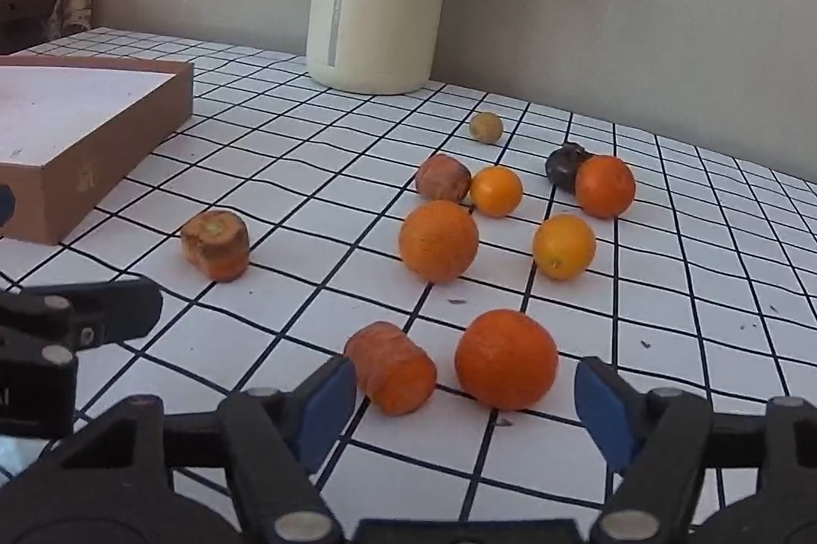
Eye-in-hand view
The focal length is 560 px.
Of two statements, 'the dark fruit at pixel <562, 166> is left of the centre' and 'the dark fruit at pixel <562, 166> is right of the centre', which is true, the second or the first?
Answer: the second
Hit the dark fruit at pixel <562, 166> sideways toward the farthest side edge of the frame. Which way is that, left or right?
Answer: left
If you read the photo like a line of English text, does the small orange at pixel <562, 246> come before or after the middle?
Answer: after
